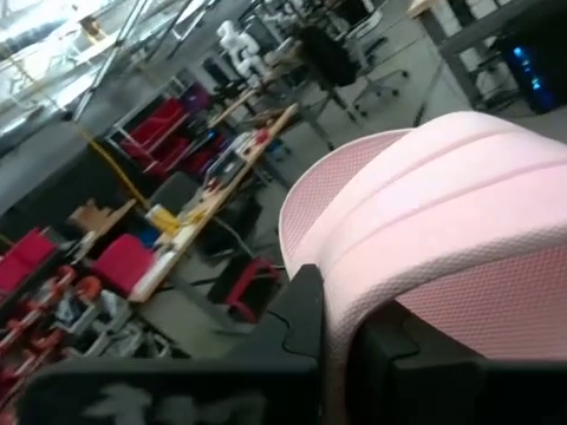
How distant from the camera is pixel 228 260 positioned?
275.8cm

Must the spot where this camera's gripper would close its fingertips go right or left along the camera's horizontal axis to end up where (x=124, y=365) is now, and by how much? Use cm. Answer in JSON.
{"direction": "left", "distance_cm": 2.6}

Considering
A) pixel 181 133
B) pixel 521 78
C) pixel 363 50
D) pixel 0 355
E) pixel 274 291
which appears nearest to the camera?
pixel 0 355

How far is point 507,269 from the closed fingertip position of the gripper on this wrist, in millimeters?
74

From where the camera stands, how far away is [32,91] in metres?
4.255

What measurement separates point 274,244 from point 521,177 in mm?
2958

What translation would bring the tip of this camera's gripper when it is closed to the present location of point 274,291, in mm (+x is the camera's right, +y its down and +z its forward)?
(-71, 508, 2461)

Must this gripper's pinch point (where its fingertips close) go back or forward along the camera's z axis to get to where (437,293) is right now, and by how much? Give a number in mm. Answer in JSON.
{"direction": "forward", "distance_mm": 32}

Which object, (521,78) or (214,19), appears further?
(214,19)

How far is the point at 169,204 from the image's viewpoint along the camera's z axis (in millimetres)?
2680

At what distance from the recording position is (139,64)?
4.885 metres

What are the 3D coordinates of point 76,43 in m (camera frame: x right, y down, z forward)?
(-2.395, -1.959, 4.424)

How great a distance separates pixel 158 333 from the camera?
2079mm

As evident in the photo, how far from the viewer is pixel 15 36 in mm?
3544

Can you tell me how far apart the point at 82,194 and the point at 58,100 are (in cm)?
110.1

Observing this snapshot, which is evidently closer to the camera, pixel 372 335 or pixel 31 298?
pixel 372 335

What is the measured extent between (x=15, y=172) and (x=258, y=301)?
332.7 centimetres

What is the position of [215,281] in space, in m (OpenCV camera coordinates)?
(-0.455, 0.464, 2.572)

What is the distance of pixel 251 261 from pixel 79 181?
9.422ft

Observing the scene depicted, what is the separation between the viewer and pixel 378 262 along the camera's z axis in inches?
3.11

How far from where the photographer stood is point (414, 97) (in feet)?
11.179

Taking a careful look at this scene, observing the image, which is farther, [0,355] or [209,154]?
[209,154]

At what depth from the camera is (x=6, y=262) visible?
1659 millimetres

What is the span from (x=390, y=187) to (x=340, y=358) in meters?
0.048

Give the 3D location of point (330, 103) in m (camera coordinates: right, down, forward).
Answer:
(0.527, -1.231, 4.316)

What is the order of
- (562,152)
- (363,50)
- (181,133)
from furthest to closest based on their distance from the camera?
(181,133) → (363,50) → (562,152)

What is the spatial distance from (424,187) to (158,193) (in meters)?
2.815
